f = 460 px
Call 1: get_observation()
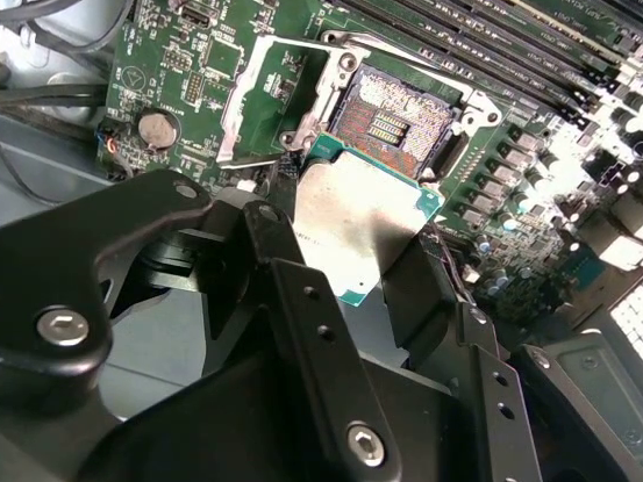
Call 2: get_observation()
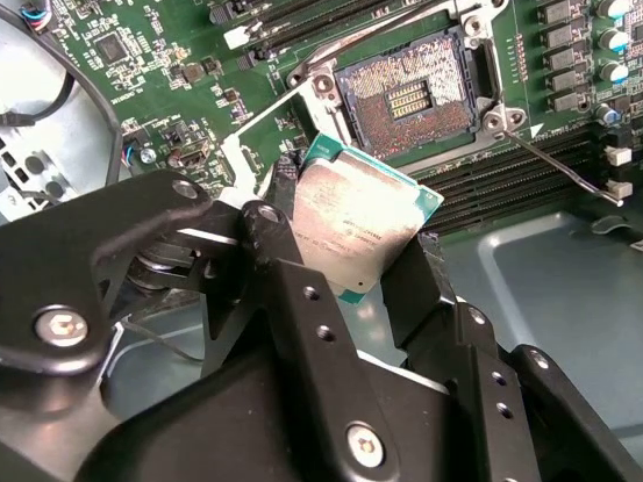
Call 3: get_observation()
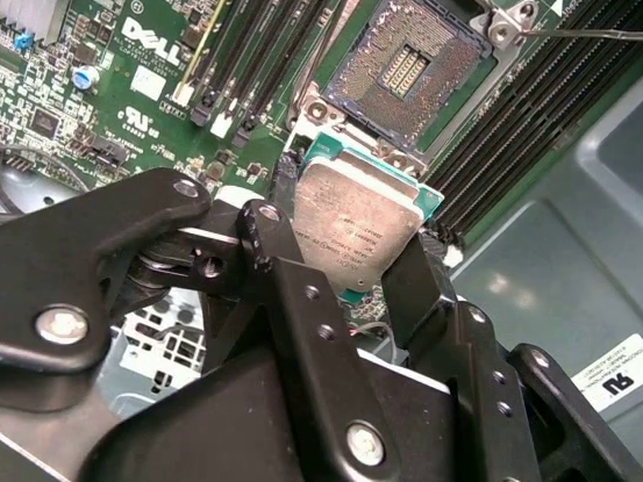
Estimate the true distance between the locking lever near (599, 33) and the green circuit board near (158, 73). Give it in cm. 17.5 cm
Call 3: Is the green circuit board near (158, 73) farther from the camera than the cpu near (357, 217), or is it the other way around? the green circuit board
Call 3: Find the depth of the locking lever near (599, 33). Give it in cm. 15.1 cm
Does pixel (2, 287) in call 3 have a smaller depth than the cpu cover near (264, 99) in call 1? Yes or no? yes
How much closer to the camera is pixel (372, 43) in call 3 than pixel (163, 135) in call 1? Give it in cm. 5.0 cm
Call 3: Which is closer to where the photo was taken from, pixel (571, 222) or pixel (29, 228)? pixel (29, 228)
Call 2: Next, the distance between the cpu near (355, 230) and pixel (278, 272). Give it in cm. 6.0 cm
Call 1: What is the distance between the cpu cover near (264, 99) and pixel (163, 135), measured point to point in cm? 5.8 cm
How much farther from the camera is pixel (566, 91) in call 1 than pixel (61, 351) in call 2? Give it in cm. 17.2 cm
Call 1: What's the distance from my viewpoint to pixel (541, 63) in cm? 22.4 cm
